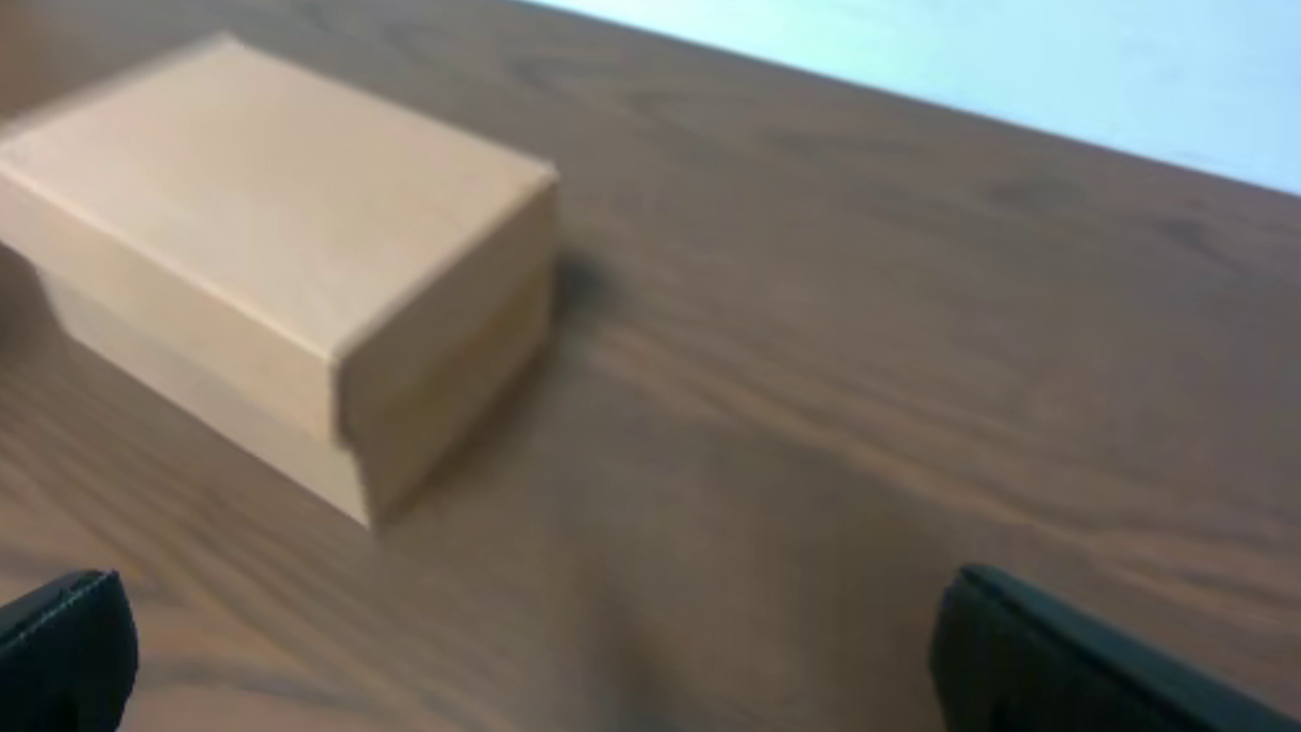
I'd like to know the width of the box located at (284, 240). Give it in inches. Reply in plain English. Something like 6.2 inches.
how long is the box located at (284, 240)
Give it in inches. Reply in plain English. That's around 8.7 inches.
